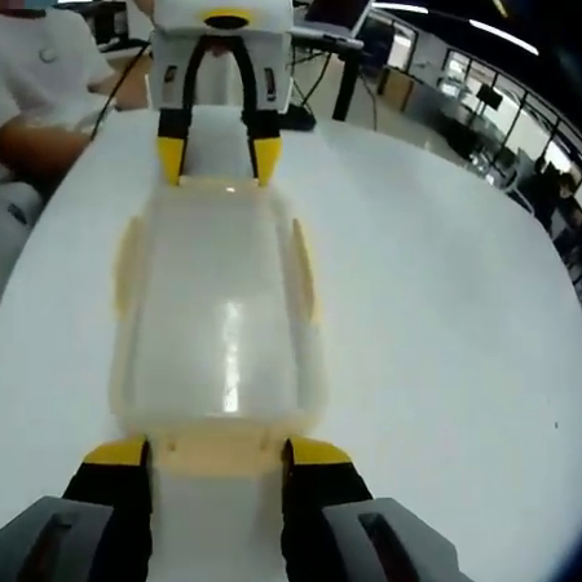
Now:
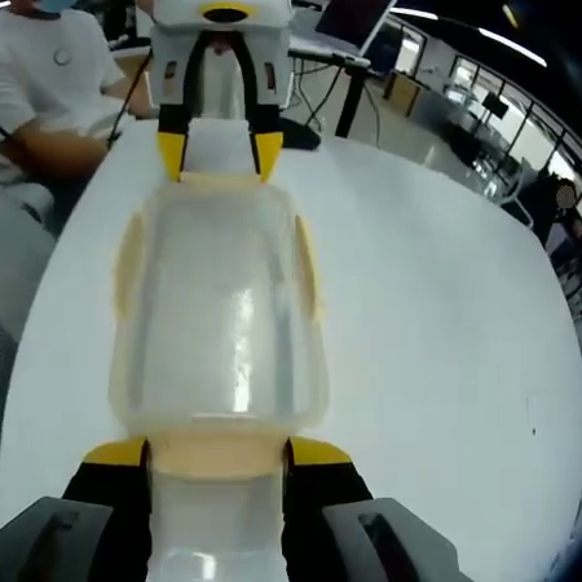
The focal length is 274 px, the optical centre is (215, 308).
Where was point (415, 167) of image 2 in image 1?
[417, 153]
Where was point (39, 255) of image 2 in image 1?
[10, 252]
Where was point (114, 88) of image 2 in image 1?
[103, 86]
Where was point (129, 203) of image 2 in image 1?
[107, 193]
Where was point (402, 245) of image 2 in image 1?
[409, 232]
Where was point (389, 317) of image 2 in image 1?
[401, 311]
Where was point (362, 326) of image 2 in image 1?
[371, 322]
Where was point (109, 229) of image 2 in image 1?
[83, 221]
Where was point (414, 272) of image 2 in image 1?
[423, 261]
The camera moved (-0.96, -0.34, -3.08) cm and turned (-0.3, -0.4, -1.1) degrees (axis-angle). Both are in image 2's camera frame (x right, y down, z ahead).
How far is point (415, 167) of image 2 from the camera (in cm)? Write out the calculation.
Match in image 1: (417, 153)
Lens distortion: too large to triangulate
Estimated depth ≈ 36.2 cm
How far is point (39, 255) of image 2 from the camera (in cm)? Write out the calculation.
Match in image 1: (10, 252)
Lens distortion: too large to triangulate
Estimated depth ≈ 22.1 cm
